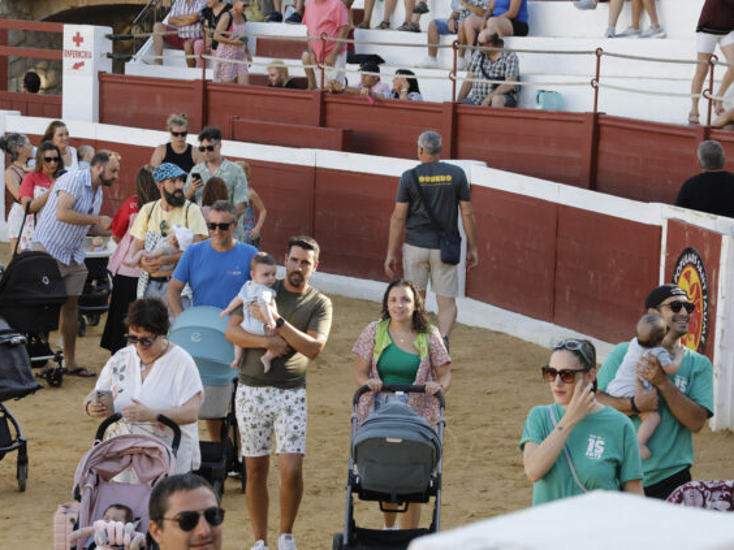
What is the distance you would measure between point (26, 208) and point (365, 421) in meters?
10.9

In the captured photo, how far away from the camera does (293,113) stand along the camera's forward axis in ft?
108

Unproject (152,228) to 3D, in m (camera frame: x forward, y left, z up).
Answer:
(18.67, 1.43, 0.31)

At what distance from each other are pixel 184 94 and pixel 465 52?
4.51 meters

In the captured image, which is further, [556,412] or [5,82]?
[5,82]

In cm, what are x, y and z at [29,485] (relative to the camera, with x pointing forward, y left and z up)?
(1678, 203, -127)

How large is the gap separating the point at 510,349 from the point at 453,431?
5.48 metres

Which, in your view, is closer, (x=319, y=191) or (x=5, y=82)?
(x=319, y=191)

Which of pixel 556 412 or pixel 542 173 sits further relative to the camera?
pixel 542 173

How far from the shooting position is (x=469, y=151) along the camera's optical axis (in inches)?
1149

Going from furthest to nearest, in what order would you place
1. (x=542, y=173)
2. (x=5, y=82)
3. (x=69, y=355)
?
(x=5, y=82) → (x=542, y=173) → (x=69, y=355)

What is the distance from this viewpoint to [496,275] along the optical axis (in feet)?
88.8

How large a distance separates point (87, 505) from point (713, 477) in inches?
243

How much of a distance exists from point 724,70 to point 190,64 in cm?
1247

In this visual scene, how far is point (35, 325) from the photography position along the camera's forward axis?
20172 millimetres

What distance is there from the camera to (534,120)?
27841mm

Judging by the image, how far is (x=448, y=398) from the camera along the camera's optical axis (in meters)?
21.2

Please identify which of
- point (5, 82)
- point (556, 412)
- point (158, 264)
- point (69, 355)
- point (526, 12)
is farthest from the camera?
point (5, 82)

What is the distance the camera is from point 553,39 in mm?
31253

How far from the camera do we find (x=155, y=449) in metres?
12.2

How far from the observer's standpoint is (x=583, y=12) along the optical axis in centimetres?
3248

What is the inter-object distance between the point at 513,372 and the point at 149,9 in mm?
20012

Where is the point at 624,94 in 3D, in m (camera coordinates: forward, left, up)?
(29.15, -2.68, 1.89)
